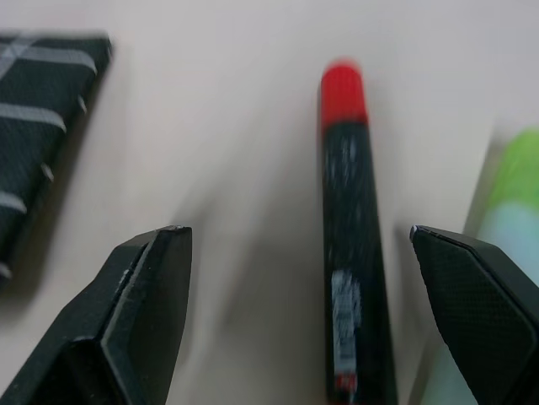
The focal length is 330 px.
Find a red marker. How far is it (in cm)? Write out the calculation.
Location: (349, 254)
Opposite edges: (323, 237), (379, 232)
Size in pixels = √((379 - 323)² + (237 - 232)²) = 56 px
Physical size ≈ 1.6 cm
Depth = focal length · physical size / size in pixels = 330 · 1.6 / 56 = 9.4 cm
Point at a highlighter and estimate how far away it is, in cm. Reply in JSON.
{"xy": [505, 203], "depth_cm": 10.7}
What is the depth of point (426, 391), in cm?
9.0
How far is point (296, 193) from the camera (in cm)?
11.6
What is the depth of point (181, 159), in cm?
12.3
